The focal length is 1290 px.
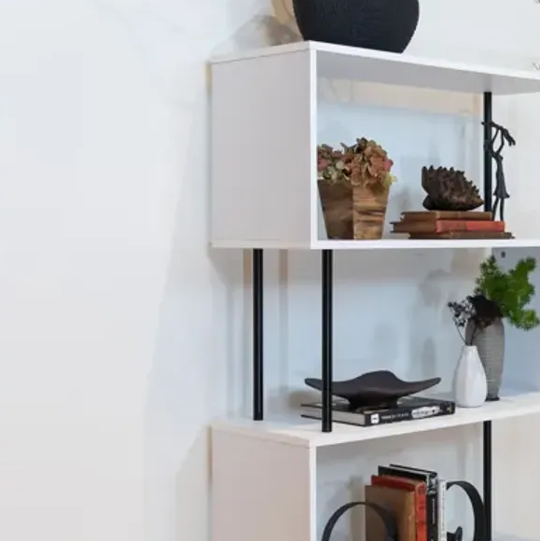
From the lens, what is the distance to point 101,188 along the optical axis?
218 centimetres

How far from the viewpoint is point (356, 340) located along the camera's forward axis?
2575 millimetres

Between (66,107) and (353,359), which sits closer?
(66,107)

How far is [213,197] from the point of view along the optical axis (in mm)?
2314

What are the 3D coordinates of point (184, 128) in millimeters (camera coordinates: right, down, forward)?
(-148, -246, 2290)

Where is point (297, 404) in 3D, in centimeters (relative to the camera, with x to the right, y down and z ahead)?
(5, 25, 244)

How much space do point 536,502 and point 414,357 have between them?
1.85 feet

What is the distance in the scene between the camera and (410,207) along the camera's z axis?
8.79 feet

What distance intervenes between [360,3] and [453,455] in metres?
1.03

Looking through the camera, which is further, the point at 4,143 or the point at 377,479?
the point at 377,479

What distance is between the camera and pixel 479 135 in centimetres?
284

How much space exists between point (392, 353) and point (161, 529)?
655 mm

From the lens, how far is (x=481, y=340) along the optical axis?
2592 millimetres

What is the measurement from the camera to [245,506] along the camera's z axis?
223 cm

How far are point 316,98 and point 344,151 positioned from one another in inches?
4.7

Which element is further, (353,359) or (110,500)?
(353,359)

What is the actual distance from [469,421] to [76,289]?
764 mm

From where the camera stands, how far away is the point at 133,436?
7.27 feet

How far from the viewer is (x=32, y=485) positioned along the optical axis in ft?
6.85

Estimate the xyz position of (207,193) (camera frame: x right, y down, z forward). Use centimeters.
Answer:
(-11, -14, 232)

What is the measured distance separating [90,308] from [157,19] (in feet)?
1.67
